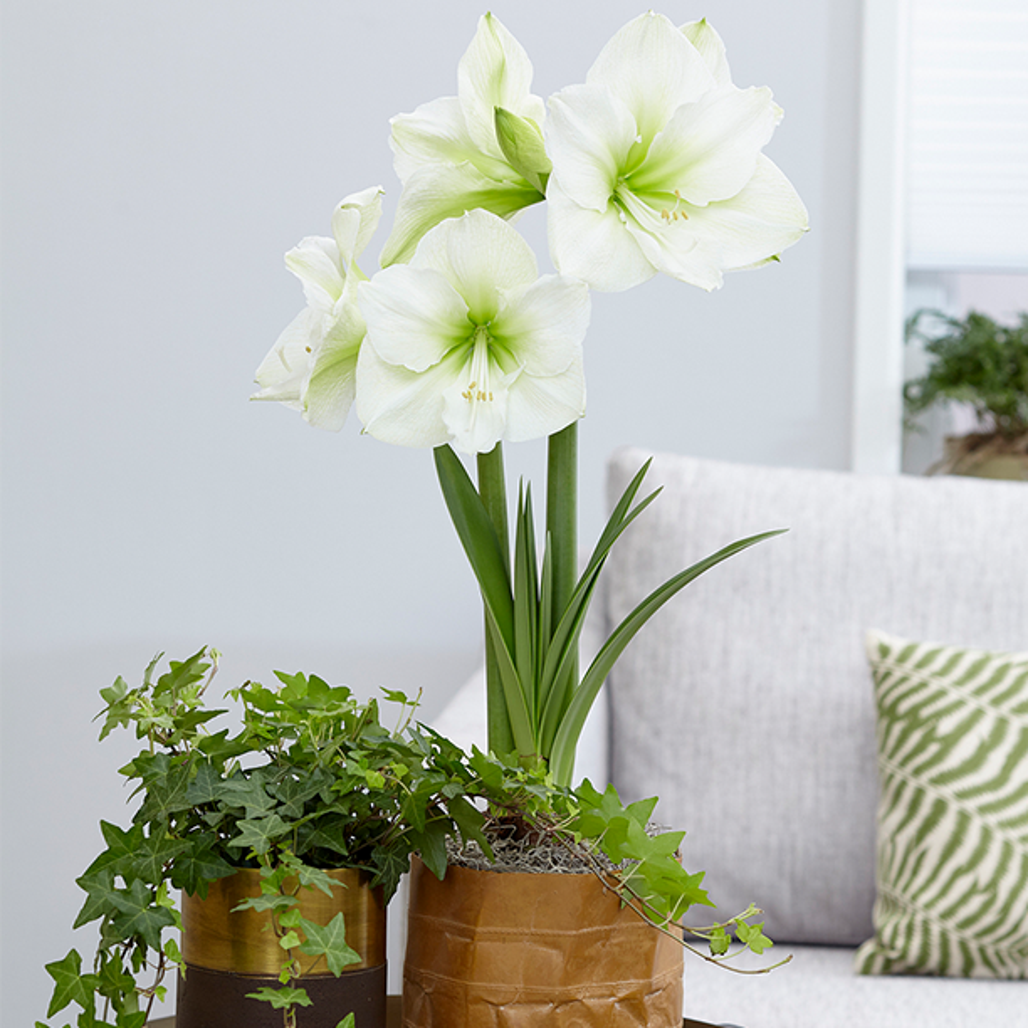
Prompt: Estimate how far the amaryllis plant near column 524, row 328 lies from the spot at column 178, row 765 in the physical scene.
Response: 391 mm

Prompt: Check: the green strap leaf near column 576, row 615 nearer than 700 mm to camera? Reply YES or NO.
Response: NO

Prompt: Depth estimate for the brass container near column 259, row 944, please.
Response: 1137 mm

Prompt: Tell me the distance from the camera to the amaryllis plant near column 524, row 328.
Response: 1122 mm

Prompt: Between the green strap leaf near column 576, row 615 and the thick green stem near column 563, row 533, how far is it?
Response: 64 mm

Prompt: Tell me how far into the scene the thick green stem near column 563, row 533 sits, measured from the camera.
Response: 1232 mm

